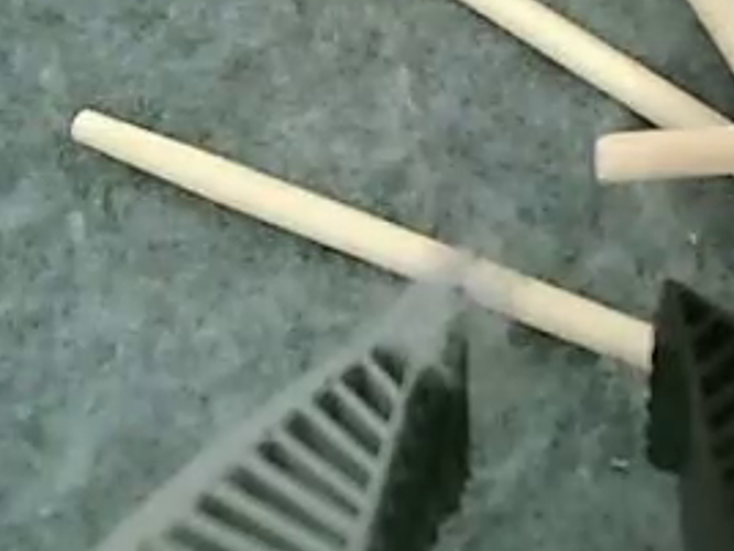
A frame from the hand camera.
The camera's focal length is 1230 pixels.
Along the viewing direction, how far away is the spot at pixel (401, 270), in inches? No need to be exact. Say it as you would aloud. Six inches
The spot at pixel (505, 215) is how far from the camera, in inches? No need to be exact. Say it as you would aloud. Six inches
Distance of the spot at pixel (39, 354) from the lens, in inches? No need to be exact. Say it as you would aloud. Seven inches
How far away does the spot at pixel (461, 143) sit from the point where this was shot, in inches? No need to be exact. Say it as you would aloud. Six inches
